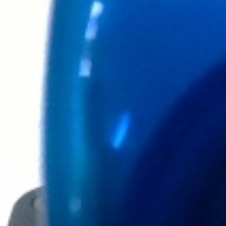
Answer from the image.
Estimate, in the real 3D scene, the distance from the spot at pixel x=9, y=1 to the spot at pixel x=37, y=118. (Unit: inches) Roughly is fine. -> 2 inches
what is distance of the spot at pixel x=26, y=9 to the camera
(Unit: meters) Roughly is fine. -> 0.22 meters
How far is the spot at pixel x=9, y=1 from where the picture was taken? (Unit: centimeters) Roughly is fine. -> 22 centimeters
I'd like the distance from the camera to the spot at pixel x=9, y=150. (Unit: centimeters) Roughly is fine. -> 21 centimeters
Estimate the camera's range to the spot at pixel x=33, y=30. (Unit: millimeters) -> 216 millimeters
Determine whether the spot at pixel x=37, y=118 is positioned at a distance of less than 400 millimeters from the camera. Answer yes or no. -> Yes
